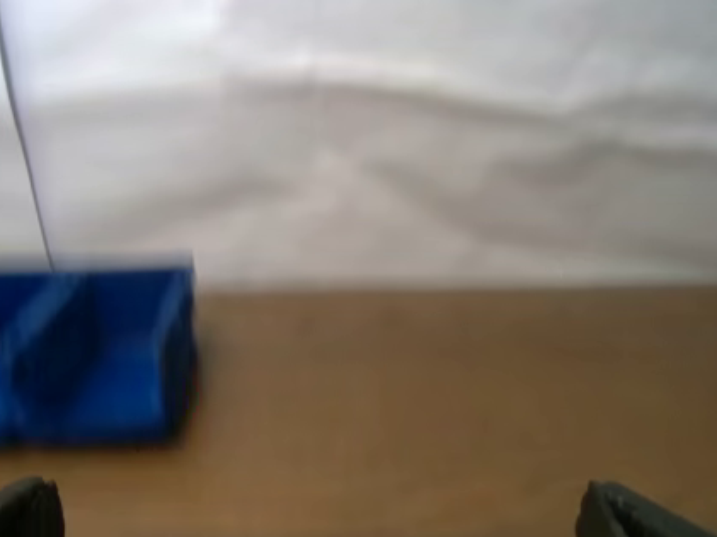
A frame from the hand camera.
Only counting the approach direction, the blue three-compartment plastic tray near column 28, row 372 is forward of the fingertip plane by 9.0 in.
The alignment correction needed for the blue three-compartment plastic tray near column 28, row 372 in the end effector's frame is 8.0 in left and 5.4 in down.
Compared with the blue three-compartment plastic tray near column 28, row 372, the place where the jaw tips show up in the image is lower.
